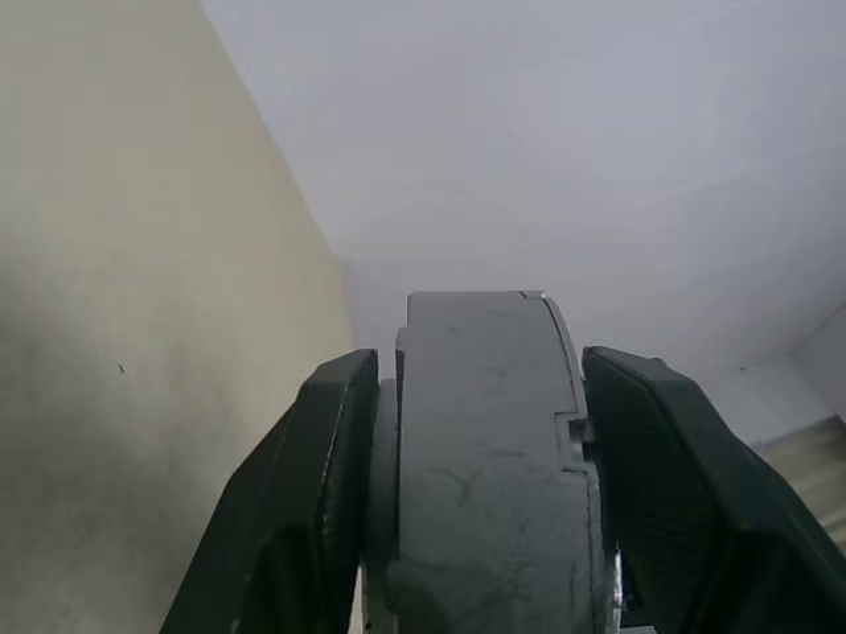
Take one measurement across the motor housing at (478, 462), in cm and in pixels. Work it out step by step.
Actual size ~ 2.7 cm
Opposite edges: (398, 462), (591, 462)
Size in pixels = 591 - 398 = 193 px
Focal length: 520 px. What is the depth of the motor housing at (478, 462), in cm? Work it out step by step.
Distance from the camera = focal length * actual size / size in pixels = 520 * 2.7 / 193 = 7.3 cm
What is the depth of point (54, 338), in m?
0.147
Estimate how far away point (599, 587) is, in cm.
6.6
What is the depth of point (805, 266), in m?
0.957
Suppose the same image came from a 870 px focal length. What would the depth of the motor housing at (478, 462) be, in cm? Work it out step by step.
Distance from the camera = focal length * actual size / size in pixels = 870 * 2.7 / 193 = 12.2 cm
